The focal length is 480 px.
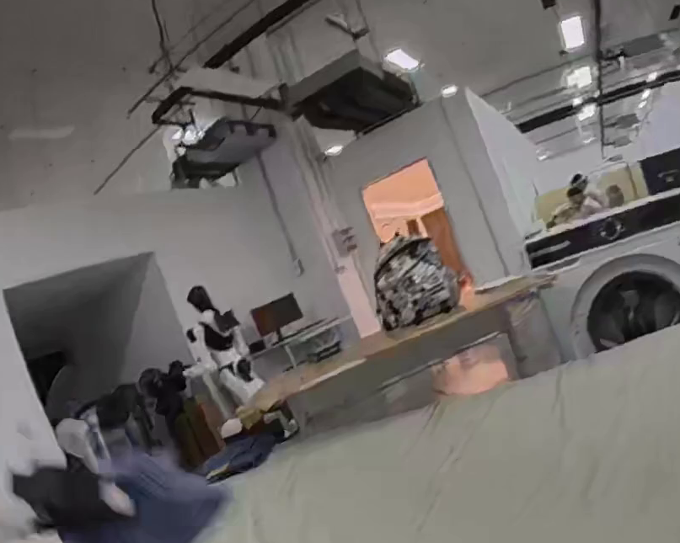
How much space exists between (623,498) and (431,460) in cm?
41.8

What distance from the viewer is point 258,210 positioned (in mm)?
7101

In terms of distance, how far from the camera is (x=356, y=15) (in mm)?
7151

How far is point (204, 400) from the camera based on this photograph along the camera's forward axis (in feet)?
17.432

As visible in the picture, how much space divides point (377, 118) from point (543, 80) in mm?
3190

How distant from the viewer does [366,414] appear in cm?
132.6

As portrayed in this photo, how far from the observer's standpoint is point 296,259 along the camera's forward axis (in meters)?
7.049

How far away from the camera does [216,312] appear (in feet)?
14.295

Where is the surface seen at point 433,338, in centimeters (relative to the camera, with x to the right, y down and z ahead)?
(25.7, 18.6, 130.7)

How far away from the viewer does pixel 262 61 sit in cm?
646.3

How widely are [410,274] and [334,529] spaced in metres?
0.955

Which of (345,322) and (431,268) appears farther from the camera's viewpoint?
(345,322)

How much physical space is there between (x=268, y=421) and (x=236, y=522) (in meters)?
0.484

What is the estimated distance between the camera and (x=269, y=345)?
6062mm

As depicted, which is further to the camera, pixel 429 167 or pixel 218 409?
pixel 429 167

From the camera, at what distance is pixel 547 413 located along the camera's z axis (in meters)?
0.749

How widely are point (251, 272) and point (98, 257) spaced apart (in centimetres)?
214.3

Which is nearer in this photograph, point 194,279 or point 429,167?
point 194,279

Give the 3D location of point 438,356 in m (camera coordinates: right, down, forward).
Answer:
(0.276, 0.240, 1.326)

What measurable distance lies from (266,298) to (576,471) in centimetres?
619.2

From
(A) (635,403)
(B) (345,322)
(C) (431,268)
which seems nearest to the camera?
(A) (635,403)

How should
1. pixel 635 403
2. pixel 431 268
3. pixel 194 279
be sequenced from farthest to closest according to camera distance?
pixel 194 279 → pixel 431 268 → pixel 635 403

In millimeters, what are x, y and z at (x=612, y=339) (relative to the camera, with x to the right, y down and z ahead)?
(921, 217, 1436)
